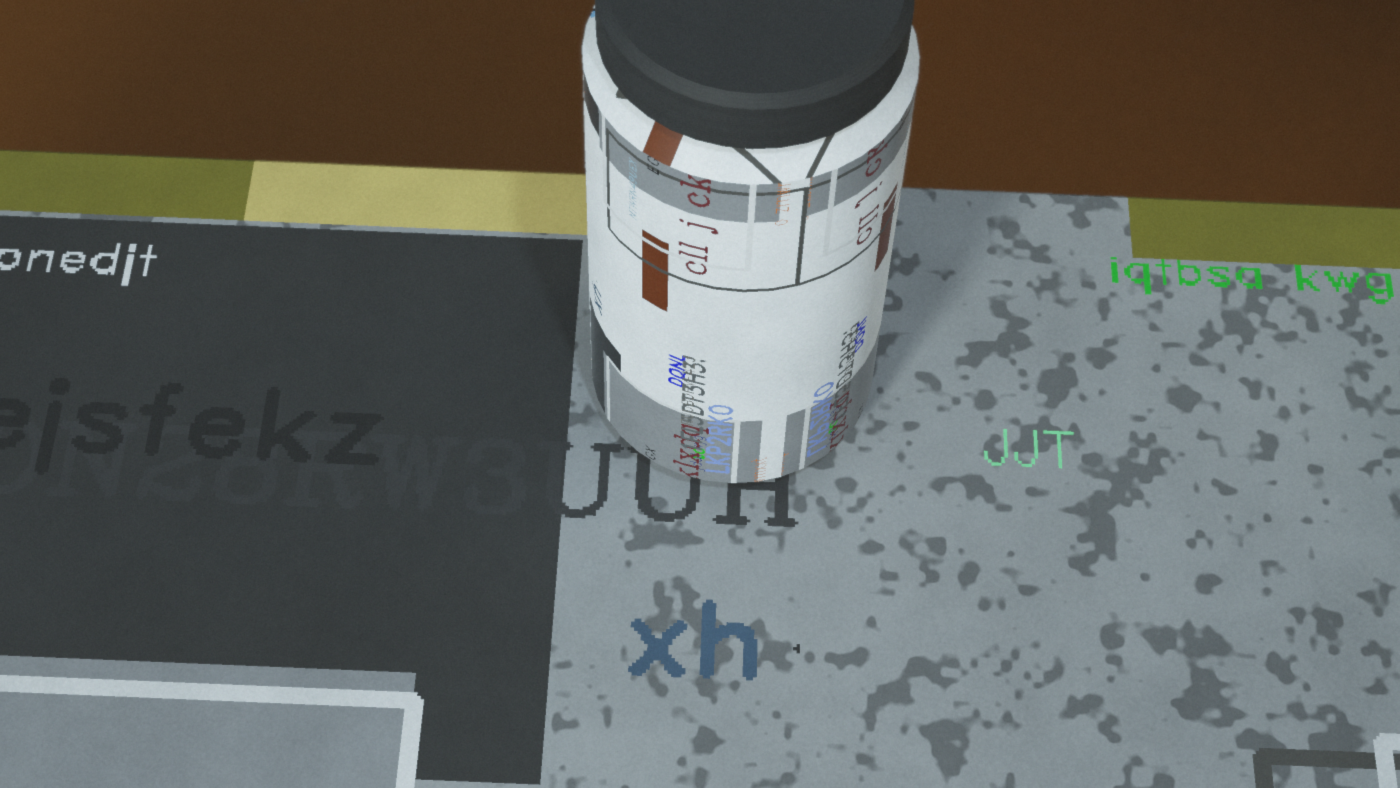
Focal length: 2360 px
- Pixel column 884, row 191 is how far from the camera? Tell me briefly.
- Looks like 45.5 cm.
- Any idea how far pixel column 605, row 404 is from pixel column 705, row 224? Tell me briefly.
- My estimate is 9.1 cm.
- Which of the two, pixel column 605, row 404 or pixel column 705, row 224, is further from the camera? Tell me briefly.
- The more distant is pixel column 605, row 404.
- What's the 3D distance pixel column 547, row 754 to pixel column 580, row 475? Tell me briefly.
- Around 6.8 cm.
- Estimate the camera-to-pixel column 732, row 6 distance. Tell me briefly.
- Around 42.8 cm.
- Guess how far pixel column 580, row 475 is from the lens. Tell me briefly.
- I'd estimate 52.6 cm.
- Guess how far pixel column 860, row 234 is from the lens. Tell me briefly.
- The depth is 45.8 cm.
